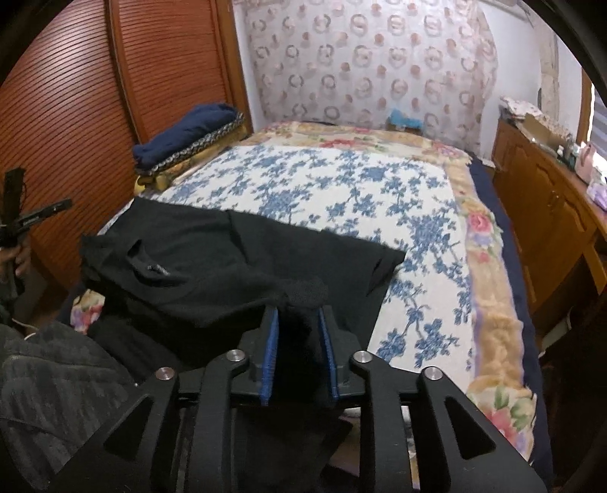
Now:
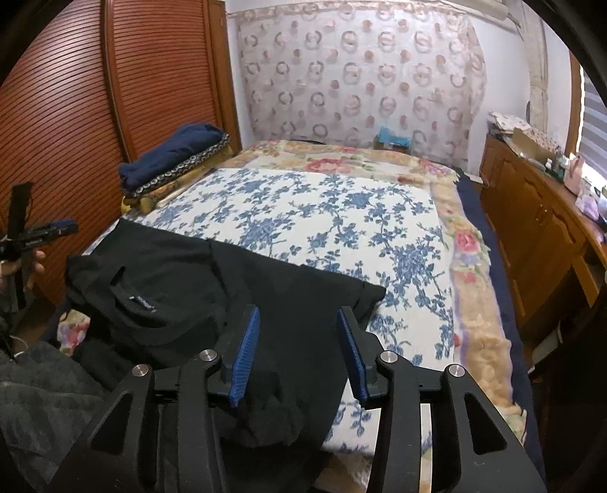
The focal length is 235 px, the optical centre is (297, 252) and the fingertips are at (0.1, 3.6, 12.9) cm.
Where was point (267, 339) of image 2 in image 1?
[290, 299]
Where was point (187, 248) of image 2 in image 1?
[206, 219]
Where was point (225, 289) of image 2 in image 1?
[245, 256]
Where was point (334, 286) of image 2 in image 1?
[355, 250]
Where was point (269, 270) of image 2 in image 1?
[290, 236]
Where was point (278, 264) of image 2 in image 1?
[299, 231]
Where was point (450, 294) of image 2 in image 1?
[466, 263]
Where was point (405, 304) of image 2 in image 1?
[423, 270]
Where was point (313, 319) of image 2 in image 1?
[335, 281]
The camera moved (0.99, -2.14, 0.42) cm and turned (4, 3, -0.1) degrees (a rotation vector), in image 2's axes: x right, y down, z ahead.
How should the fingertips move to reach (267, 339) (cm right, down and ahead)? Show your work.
In image 1: (290, 299)
Lens distortion: too large to triangulate
Depth ≈ 21.4 cm
Right of the camera ≈ -2.9 cm
Down from the camera ≈ 8.5 cm
From the fingertips = (right, down, depth) - fingertips = (-2.9, 8.5, 21.4) - (0.1, 3.6, 12.9) = (-3.0, 4.9, 8.5) cm
Would closing now pinch that exact spot? no
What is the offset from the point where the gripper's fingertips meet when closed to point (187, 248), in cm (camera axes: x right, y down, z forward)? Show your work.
In image 1: (206, 219)
Lens distortion: too large to triangulate
Depth ≈ 32.3 cm
Right of the camera ≈ -16.5 cm
Down from the camera ≈ -0.6 cm
From the fingertips = (right, down, depth) - fingertips = (-16.5, -0.6, 32.3) - (0.1, 3.6, 12.9) = (-16.6, -4.2, 19.4) cm
Would closing now pinch that exact spot? no
